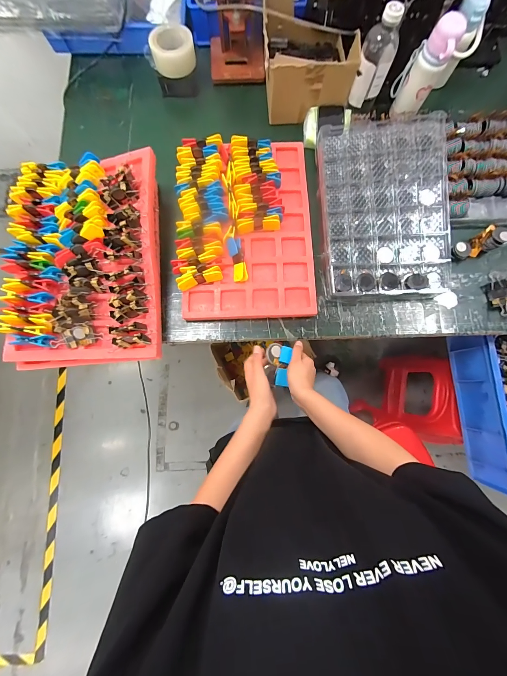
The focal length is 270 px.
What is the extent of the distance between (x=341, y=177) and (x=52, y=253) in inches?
28.76

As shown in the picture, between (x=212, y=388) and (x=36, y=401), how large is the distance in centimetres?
90.1

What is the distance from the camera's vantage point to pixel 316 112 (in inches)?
29.35

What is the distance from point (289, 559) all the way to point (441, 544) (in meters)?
0.130

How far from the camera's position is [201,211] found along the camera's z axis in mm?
677

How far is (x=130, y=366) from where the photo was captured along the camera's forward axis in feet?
4.637

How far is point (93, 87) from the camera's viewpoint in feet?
2.597

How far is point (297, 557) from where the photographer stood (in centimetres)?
23.7

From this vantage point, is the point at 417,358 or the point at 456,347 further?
the point at 417,358

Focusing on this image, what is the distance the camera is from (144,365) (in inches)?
54.18

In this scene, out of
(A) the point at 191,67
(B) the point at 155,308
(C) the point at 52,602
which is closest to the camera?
(B) the point at 155,308

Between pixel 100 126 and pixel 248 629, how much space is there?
3.634 feet

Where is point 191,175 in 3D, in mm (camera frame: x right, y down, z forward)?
(-162, -422, 691)

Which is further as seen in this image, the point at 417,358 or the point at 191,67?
the point at 417,358

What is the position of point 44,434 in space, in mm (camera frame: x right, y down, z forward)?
(-1055, 490, 1348)

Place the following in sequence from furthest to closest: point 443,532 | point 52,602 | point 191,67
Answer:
point 52,602 > point 191,67 > point 443,532

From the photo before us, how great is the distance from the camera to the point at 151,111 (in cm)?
81.1

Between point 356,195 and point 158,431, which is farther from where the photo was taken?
point 158,431

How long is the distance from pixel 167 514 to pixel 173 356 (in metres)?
1.090

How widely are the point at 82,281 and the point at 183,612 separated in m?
0.606

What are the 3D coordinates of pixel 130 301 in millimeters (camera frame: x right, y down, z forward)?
(-273, -81, 592)

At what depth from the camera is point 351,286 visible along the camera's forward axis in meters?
0.659

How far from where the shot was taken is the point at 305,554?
0.239 meters
